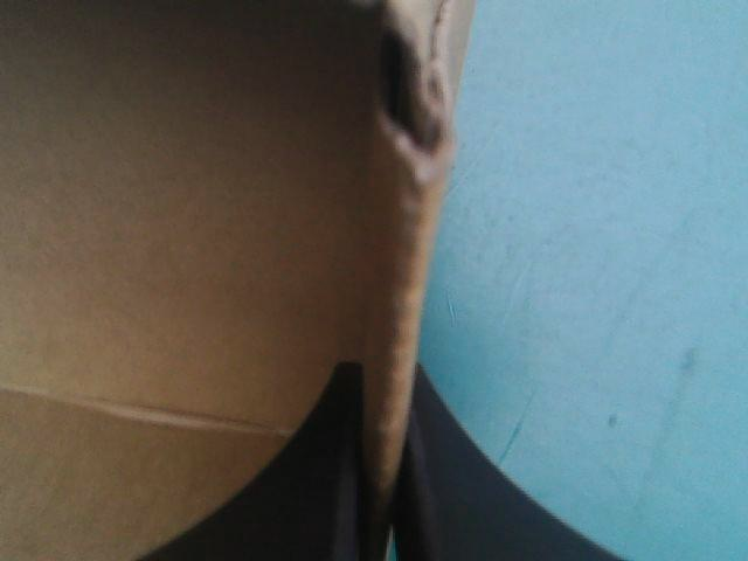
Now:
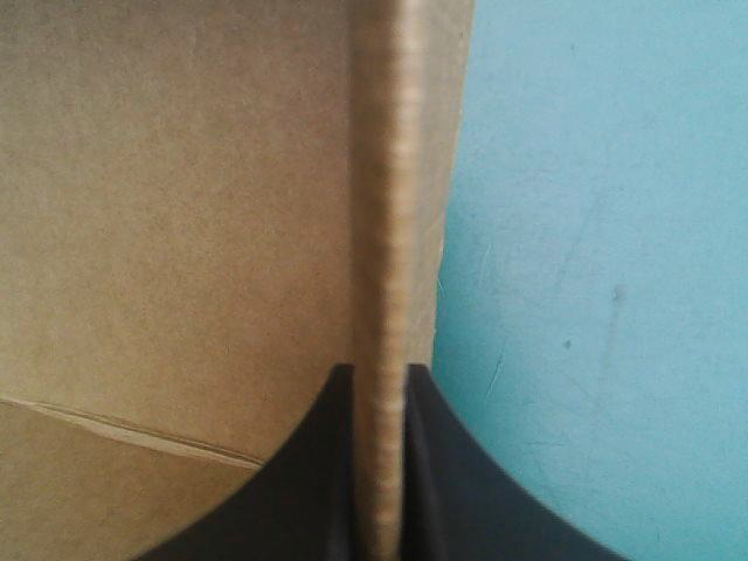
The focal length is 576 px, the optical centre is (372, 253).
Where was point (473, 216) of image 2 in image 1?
[518, 204]
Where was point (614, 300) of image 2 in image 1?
[694, 354]
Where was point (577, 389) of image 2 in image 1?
[623, 468]
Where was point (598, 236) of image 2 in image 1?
[689, 260]
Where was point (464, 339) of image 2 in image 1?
[477, 377]
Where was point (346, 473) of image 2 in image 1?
on the gripper
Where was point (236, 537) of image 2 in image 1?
on the gripper
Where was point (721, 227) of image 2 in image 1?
out of view
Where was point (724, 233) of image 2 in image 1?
out of view
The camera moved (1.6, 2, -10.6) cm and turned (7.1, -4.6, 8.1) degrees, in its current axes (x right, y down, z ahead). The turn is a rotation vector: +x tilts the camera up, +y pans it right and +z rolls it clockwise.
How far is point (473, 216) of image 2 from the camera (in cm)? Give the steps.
In image 1: (518, 204)
Lens distortion: small
Corrected for the turn = (518, 204) rotated by (-7.1, 4.6, -8.1) degrees = (564, 251)
Shift in x = 564 - 473 = 91 px
Pixels from centre = 564 - 372 = 192 px
Depth = (focal length * move right - pixels from centre * move ahead) / shift = (576 * 1.6 - 192 * (-10.6)) / 91 = (921.6 - (-2035.2)) / 91 = 2956.8 / 91 = 32.5 cm
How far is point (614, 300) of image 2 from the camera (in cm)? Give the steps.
In image 1: (694, 354)
Lens distortion: small
Corrected for the turn = (694, 354) rotated by (-7.1, 4.6, -8.1) degrees = (785, 383)
Shift in x = 785 - 614 = 171 px
Pixels from centre = 785 - 372 = 413 px
Depth = (focal length * move right - pixels from centre * move ahead) / shift = (576 * 1.6 - 413 * (-10.6)) / 171 = (921.6 - (-4377.8)) / 171 = 5299.4 / 171 = 31.0 cm
